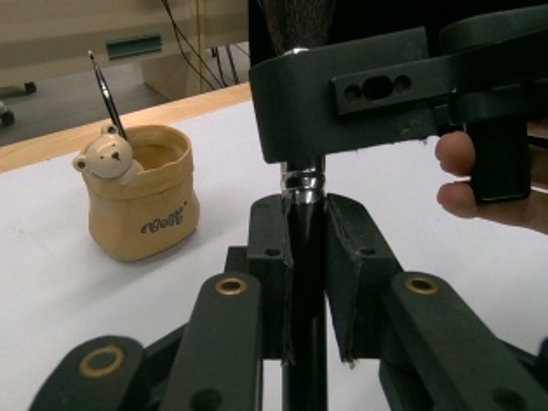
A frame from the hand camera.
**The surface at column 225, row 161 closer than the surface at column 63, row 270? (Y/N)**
N

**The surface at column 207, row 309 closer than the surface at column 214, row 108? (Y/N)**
Y

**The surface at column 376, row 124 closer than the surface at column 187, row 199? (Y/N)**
Y

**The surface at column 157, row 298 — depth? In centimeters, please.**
26.0 cm

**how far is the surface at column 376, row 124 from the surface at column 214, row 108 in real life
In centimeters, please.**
48.7 cm

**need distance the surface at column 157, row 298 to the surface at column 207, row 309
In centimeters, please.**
21.5 cm

